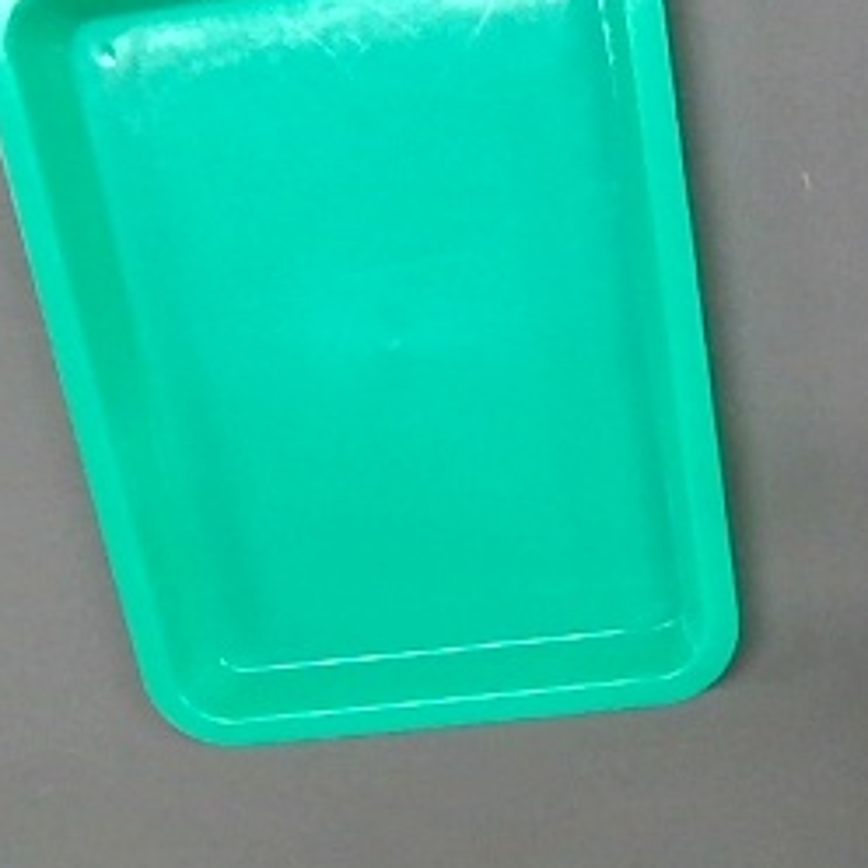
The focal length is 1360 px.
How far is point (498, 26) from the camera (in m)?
0.53
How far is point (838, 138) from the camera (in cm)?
53.1
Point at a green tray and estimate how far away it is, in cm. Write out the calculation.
Position in the image: (344, 159)
Edge pixels: (58, 358), (693, 274)
Size in the image = sqrt((693 - 58)^2 + (358 - 274)^2) = 641 px
Physical size: about 26.0 cm
Distance from the camera = focal length * physical size / size in the image = 1360 * 26.0 / 641 = 55.2 cm
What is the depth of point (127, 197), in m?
0.56
